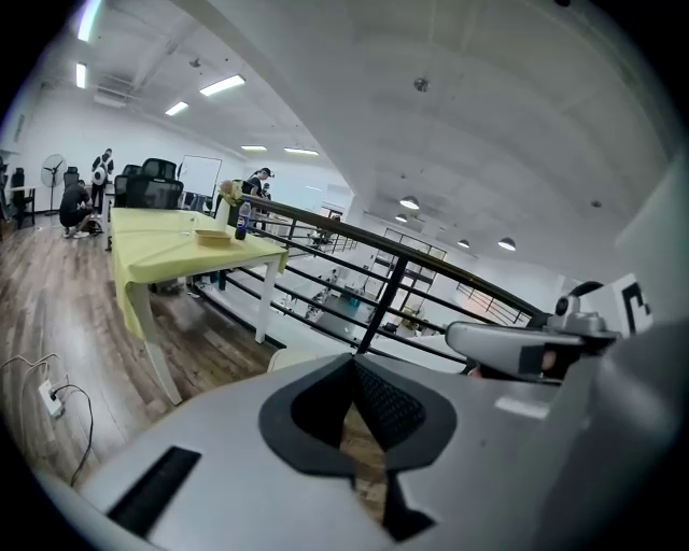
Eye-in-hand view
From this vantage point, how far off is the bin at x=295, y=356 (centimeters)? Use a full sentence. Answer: Seen from the camera, the bin at x=295, y=356 lies at a depth of 68.7 centimeters.
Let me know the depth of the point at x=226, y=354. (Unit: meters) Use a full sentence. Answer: From the viewpoint of this photo, the point at x=226, y=354 is 0.887 meters away.
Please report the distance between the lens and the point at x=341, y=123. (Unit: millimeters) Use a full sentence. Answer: In camera coordinates, the point at x=341, y=123 has a depth of 1837 millimeters.
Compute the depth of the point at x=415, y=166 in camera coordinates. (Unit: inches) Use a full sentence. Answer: The point at x=415, y=166 sits 128.9 inches from the camera.
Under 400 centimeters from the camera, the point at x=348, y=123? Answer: yep
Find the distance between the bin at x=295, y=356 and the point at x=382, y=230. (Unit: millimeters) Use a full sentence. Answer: The distance separating the bin at x=295, y=356 and the point at x=382, y=230 is roughly 7017 millimeters.
